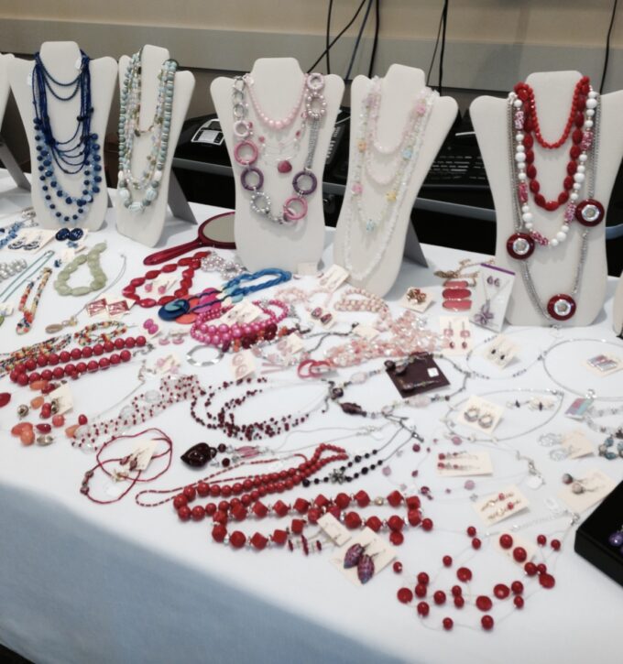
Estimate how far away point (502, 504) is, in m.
0.888
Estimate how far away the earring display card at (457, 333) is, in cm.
125.4
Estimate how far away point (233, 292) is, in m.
1.445
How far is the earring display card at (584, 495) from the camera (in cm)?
89.8
